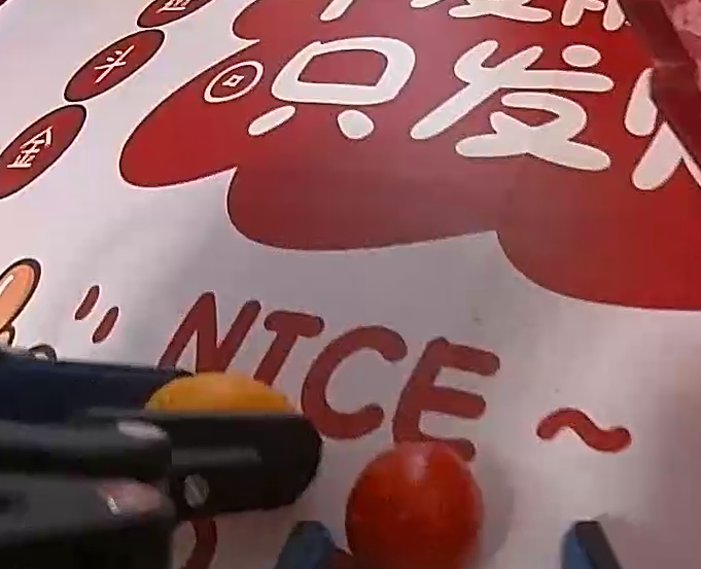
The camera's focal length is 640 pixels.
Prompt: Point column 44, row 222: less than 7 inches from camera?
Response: no

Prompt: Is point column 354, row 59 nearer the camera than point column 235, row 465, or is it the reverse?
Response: point column 235, row 465

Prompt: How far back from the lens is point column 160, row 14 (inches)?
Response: around 13.2 inches

